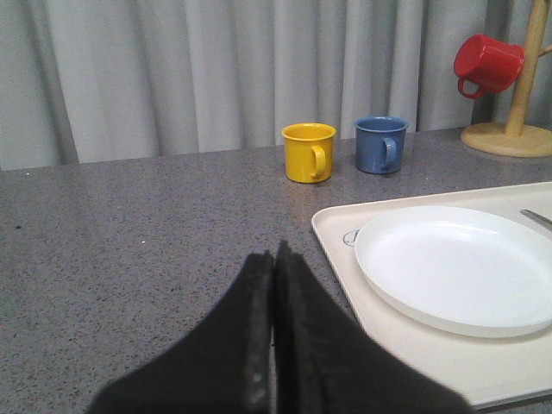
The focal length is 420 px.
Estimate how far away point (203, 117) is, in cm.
71.3
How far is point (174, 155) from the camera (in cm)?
72.1
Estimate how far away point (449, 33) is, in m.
0.73
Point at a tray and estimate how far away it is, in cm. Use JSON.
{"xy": [504, 370], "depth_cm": 29.0}
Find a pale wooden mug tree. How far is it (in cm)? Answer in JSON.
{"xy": [514, 138], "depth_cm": 69.6}
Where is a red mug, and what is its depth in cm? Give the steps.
Pixel: (487, 62)
Endpoints: (456, 59), (516, 78)
Apparent span = √((516 - 456)² + (78 - 59)²) = 63 px
Physical span ≈ 9.0 cm
Depth = focal length × physical span / apparent span = 420 × 9.0 / 63 = 60.0 cm
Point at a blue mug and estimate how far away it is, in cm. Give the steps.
Pixel: (380, 134)
Endpoints: (356, 145), (403, 145)
Apparent span = 403 - 356 = 47 px
Physical span ≈ 6.5 cm
Depth = focal length × physical span / apparent span = 420 × 6.5 / 47 = 58.1 cm
